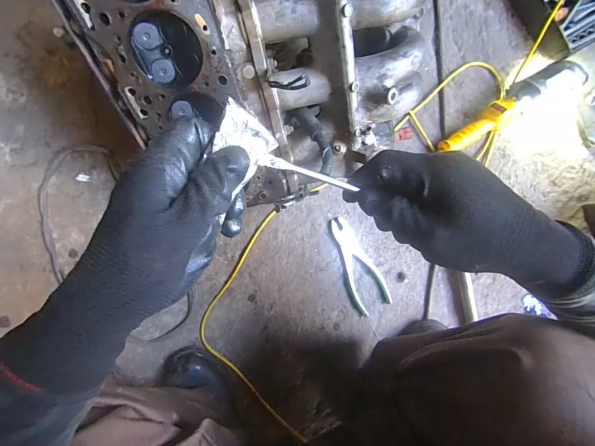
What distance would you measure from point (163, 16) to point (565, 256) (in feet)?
1.353

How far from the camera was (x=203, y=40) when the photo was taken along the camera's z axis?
332 millimetres

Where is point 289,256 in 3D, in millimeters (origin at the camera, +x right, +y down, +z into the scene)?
(-16, 65, 601)

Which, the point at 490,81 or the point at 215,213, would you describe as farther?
the point at 490,81

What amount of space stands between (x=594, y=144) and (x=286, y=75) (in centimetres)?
71.7

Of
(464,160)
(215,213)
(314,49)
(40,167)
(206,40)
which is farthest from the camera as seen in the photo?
(40,167)

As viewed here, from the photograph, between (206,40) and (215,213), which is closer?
(215,213)

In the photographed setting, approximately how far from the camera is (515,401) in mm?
227

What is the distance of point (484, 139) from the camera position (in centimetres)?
64.6

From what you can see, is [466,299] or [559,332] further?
[466,299]

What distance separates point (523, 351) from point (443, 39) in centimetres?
64.4

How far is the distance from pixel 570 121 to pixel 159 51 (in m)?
0.798

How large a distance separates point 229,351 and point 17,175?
0.504 m

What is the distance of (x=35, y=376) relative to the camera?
0.150m

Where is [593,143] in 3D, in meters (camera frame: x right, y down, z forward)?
(0.641, -0.172, 0.668)

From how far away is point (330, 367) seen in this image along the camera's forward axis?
604mm

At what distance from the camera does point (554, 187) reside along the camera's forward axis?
26.31 inches

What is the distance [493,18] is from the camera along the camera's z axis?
66.1 cm

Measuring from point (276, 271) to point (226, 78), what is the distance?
0.357 meters

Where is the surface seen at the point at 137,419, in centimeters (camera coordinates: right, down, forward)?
(-14.7, 18.1, 28.4)

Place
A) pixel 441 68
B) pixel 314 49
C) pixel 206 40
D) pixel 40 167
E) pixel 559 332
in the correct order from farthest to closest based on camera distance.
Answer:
pixel 441 68, pixel 40 167, pixel 314 49, pixel 206 40, pixel 559 332

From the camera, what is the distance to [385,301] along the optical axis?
619 mm

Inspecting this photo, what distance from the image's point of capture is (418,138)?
631 mm
